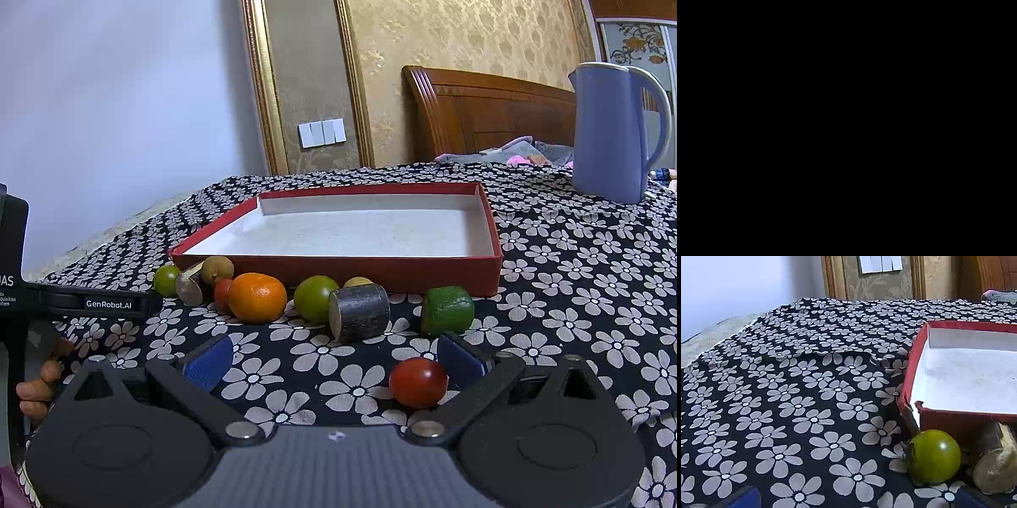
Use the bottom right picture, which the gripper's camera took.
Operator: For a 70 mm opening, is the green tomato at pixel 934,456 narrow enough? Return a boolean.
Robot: True
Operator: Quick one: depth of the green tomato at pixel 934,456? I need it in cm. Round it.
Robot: 17
